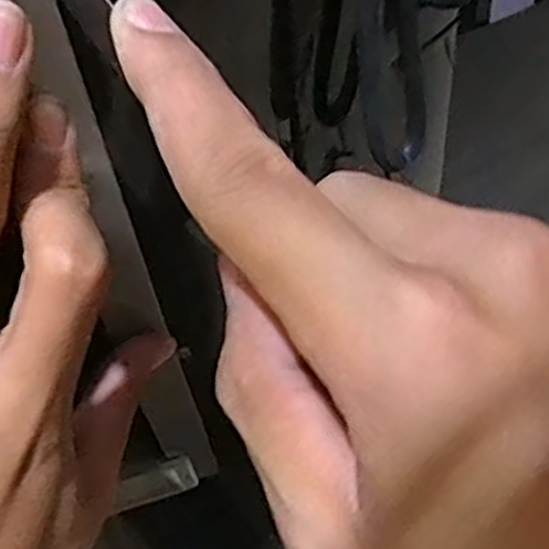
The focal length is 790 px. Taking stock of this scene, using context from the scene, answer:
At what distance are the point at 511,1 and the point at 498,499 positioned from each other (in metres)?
0.681

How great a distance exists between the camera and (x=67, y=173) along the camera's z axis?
0.209 m

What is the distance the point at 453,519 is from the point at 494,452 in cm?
1.3

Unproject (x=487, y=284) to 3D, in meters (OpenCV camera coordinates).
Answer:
(0.038, 0.002, 0.138)

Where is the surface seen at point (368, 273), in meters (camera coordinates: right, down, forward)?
(0.016, 0.000, 0.136)

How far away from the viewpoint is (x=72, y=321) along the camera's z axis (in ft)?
0.655

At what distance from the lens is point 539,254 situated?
144 millimetres

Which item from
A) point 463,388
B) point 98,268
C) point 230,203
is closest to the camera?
point 463,388

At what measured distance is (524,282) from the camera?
0.141 meters

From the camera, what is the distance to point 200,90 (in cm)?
16.0

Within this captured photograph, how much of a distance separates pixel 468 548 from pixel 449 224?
6.0cm

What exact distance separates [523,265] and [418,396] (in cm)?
3.3

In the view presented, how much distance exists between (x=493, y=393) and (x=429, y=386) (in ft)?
0.036

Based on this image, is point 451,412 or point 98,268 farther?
point 98,268

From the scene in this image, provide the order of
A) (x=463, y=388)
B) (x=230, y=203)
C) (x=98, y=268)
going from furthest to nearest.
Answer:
1. (x=98, y=268)
2. (x=230, y=203)
3. (x=463, y=388)

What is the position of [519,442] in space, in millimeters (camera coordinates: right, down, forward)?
(41, 28, 130)

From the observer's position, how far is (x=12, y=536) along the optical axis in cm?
21.1

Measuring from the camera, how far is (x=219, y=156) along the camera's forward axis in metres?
0.154

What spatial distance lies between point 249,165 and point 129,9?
0.152ft

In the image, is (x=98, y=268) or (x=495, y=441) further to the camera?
(x=98, y=268)

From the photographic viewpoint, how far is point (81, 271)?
195 mm

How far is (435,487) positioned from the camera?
132mm
